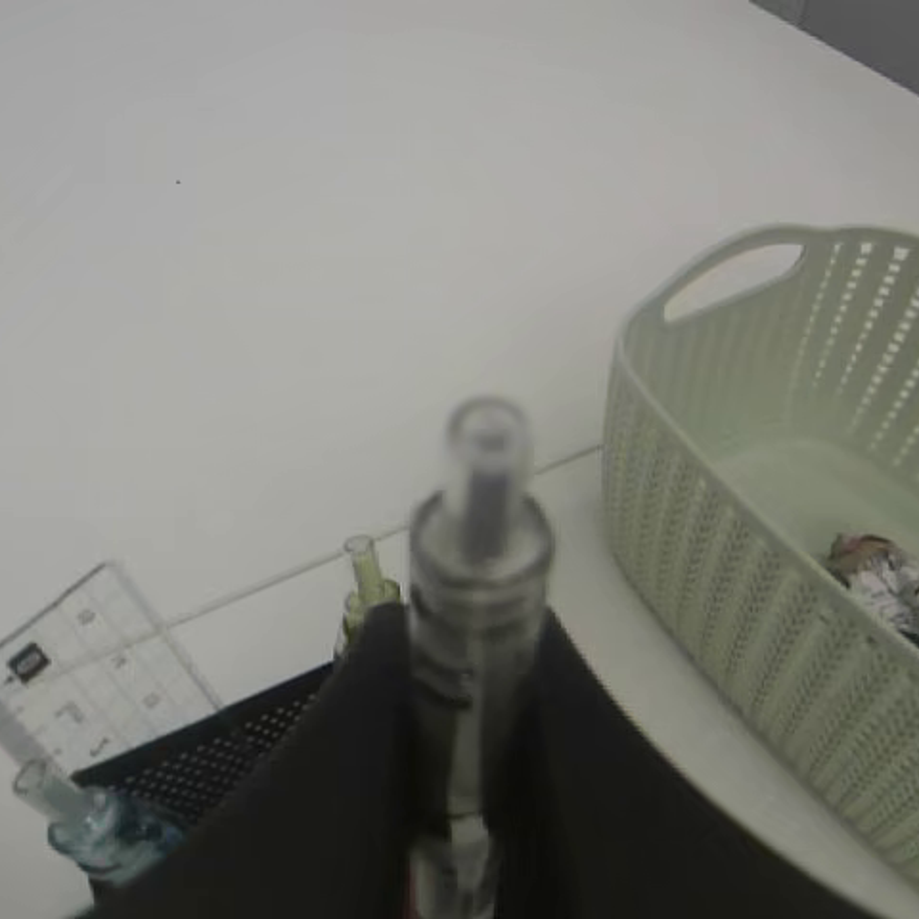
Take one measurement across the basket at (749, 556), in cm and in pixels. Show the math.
Real size ~ 19.0 cm
Opposite edges: (829, 230), (829, 808)
Size in the image = 808 - 230 = 578 px
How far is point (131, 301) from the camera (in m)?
0.427
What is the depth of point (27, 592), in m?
0.317
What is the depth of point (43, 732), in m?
0.151
